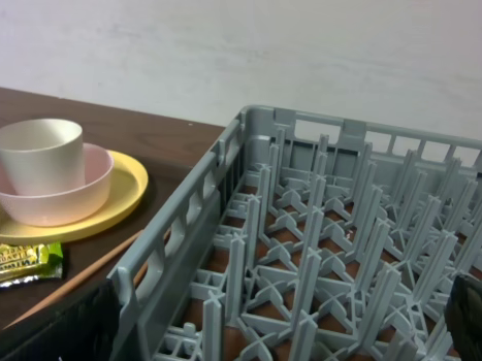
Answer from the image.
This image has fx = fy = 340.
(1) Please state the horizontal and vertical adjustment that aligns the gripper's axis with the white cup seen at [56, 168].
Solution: Left: 0.209 m, down: 0.046 m.
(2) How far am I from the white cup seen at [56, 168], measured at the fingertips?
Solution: 0.306 m.
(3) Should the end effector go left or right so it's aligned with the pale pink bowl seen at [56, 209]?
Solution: Left.
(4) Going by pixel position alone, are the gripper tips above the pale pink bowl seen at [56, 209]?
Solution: No.
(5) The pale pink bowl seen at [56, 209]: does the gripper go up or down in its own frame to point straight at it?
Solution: Down.
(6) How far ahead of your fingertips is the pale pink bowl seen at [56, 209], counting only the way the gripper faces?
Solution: 0.211 m.
